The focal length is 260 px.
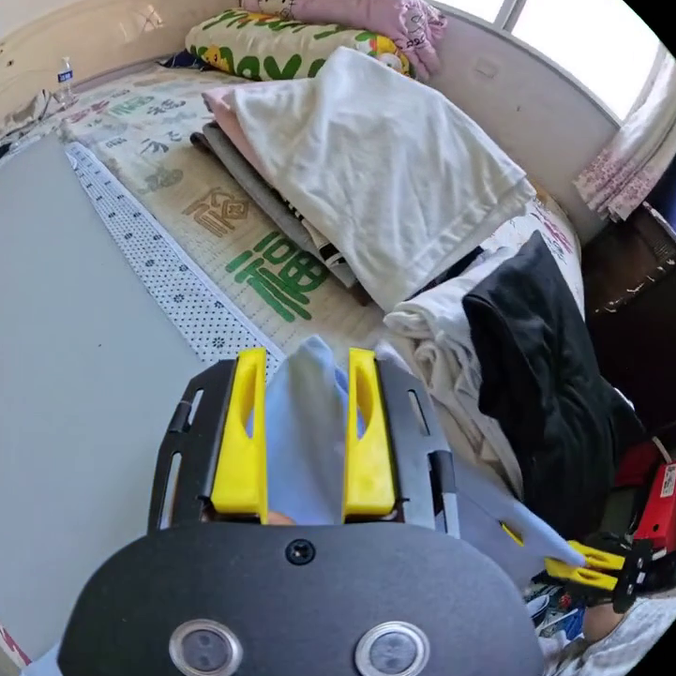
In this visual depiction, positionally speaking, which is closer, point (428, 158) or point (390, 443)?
point (390, 443)

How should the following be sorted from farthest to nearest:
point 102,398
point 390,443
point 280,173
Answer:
point 280,173 → point 102,398 → point 390,443

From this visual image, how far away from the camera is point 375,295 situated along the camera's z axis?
0.239 meters

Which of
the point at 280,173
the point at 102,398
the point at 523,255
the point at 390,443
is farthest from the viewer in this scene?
the point at 280,173

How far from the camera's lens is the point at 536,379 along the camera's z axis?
0.514 ft

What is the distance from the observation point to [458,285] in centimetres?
20.9

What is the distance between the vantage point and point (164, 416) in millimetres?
166

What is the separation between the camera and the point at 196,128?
0.371 metres

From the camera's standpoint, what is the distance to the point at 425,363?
0.710 feet

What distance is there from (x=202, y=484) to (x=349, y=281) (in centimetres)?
22.1

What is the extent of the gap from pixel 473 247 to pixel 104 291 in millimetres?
402

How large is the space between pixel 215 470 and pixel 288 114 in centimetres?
36.6

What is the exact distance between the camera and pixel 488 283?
16.2 centimetres

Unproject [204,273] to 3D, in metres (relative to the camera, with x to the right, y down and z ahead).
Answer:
(-0.132, -0.066, 0.237)

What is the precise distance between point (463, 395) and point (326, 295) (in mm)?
160

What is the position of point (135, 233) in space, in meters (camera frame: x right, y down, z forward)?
(-0.230, -0.124, 0.232)

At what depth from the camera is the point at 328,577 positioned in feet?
0.130

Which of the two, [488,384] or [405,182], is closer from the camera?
[488,384]

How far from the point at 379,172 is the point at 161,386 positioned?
28.8 centimetres

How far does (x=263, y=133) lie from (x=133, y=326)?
26.0 centimetres

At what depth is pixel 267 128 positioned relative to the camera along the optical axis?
0.250 meters

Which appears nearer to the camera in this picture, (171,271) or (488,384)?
(488,384)

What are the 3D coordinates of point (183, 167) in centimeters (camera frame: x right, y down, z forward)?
(-22.6, -26.3, 30.5)
